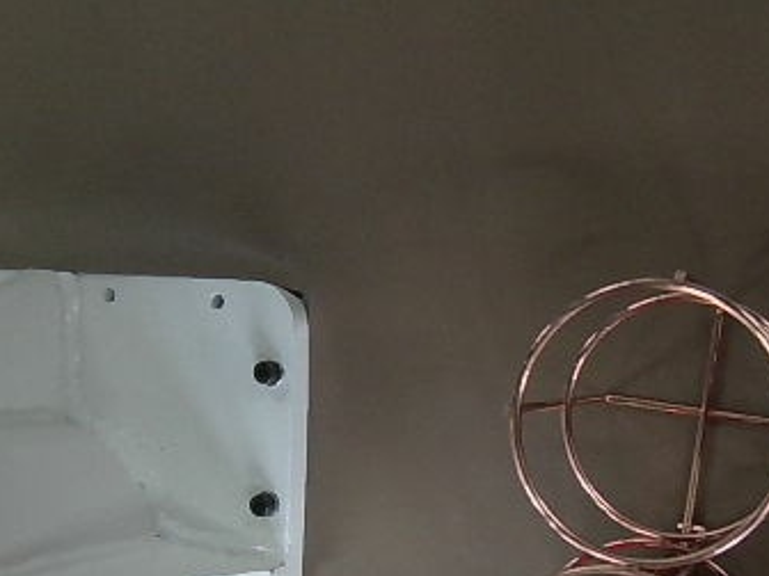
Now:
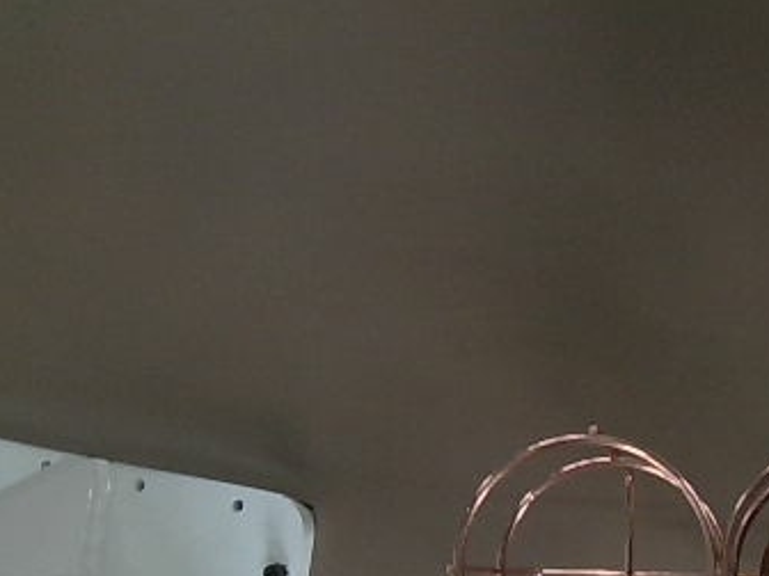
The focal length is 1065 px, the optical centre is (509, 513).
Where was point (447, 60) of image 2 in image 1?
out of view
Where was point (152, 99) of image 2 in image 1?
out of view
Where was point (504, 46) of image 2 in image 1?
out of view
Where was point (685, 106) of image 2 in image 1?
out of view
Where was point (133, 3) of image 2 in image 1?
out of view
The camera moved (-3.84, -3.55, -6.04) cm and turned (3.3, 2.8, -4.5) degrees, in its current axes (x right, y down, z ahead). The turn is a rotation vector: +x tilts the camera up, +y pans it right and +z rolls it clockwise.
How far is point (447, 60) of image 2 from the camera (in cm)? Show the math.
Same point in image 1: out of view, so can't triangulate
Depth ≈ 51.7 cm
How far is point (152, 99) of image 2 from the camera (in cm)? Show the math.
Same point in image 1: out of view, so can't triangulate
Depth ≈ 56.7 cm
